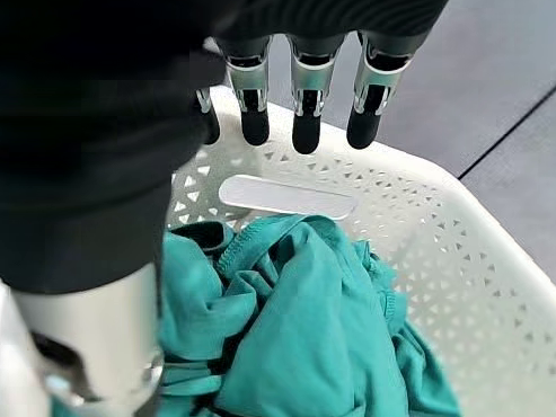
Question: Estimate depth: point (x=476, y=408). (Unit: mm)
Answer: 244

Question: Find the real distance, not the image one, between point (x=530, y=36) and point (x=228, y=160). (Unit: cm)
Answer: 52.2

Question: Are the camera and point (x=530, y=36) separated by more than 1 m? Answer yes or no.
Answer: No

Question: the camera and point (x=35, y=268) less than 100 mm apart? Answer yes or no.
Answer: Yes

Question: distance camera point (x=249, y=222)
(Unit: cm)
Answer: 24.2

